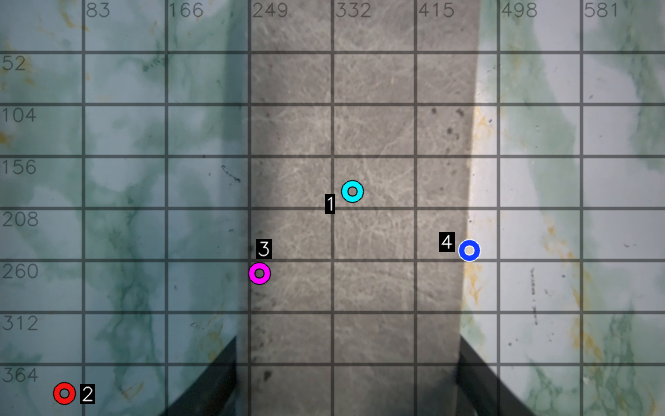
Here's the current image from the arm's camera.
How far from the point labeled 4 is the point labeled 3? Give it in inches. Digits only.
4.1
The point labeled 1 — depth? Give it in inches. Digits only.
2.4
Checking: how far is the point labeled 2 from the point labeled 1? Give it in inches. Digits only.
7.4
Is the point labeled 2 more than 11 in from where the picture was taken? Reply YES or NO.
NO.
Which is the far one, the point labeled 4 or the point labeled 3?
point labeled 4
